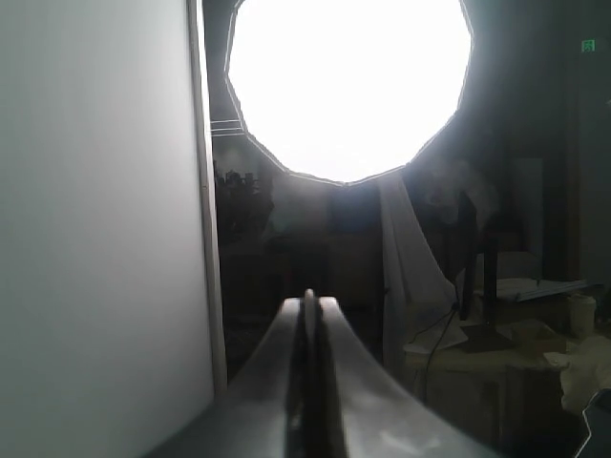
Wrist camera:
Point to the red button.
Not in frame
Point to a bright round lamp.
column 348, row 86
